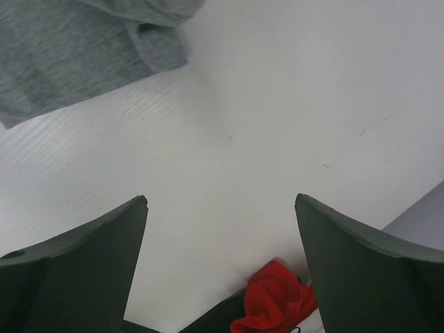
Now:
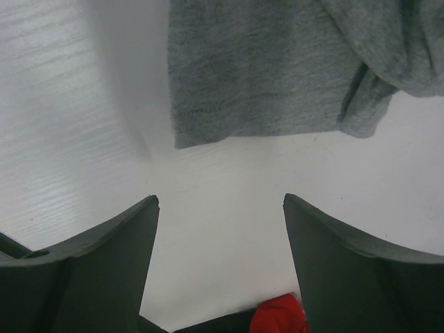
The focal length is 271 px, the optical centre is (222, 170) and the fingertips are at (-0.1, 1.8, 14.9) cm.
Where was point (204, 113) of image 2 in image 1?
[9, 92]
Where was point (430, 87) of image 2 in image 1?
[167, 9]
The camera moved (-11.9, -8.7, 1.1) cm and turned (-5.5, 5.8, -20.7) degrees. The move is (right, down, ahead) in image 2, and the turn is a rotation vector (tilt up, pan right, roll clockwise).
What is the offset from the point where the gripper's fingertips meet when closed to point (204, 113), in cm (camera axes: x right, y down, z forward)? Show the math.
Match in image 1: (9, 92)
Lens distortion: small
Corrected for the turn = (9, 92) rotated by (5.5, -5.8, 20.7) degrees = (3, -32)
Shift in x = 3 - 204 = -201 px
Pixels from centre = 3 - 222 = -219 px
Depth = (focal length * move right - pixels from centre * move ahead) / shift = (271 * (-11.9) - (-219) * 1.1) / (-201) = (-3224.9 - (-240.9)) / (-201) = -2984 / (-201) = 14.8 cm
Right of the camera = (x - centre x) * depth / focal length = (204 - 222) * 14.8 / 271 = -1.0 cm
Down from the camera = (y - centre y) * depth / focal length = (113 - 170) * 14.8 / 271 = -3.1 cm
From the fingertips = (right, down, depth) - fingertips = (-1.0, -3.1, 14.8) - (-0.1, 1.8, 14.9) = (-0.9, -4.9, -0.1) cm
Between the fingers? no
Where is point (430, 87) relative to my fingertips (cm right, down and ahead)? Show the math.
Match in image 1: (167, 9)
Lens distortion: small
Corrected for the turn = (167, 9) rotated by (5.5, -5.8, 20.7) degrees = (205, -46)
Shift in x = 205 - 430 = -225 px
Pixels from centre = 205 - 222 = -17 px
Depth = (focal length * move right - pixels from centre * move ahead) / shift = (271 * (-11.9) - (-17) * 1.1) / (-225) = (-3224.9 - (-18.7)) / (-225) = -3206.2 / (-225) = 14.2 cm
Right of the camera = (x - centre x) * depth / focal length = (430 - 222) * 14.2 / 271 = 10.9 cm
Down from the camera = (y - centre y) * depth / focal length = (87 - 170) * 14.2 / 271 = -4.3 cm
From the fingertips = (right, down, depth) - fingertips = (10.9, -4.3, 14.2) - (-0.1, 1.8, 14.9) = (11.0, -6.1, -0.7) cm
Between the fingers? no
